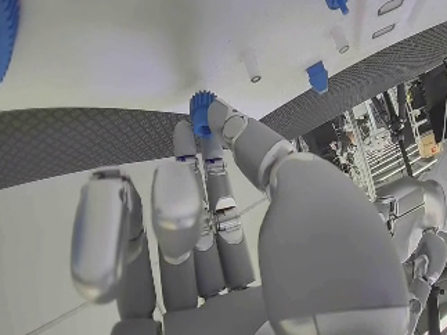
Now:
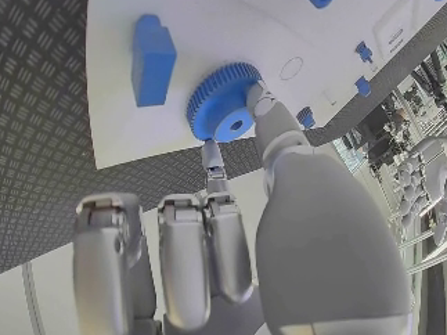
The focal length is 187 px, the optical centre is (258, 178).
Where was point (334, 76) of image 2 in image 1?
[266, 25]
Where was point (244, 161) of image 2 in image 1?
[109, 145]
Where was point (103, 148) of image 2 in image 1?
out of view
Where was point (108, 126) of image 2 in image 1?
out of view
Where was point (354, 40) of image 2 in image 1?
out of view
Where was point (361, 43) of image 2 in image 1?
out of view
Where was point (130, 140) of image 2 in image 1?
out of view
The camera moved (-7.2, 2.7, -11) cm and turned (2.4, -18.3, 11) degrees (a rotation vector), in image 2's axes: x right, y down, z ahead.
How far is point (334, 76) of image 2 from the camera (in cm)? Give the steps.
Match in image 1: (266, 25)
Lens distortion: too large to triangulate
Estimated depth: about 21.3 cm
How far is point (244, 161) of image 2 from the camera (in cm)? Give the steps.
Match in image 1: (109, 145)
Lens distortion: too large to triangulate
Estimated depth: about 30.0 cm
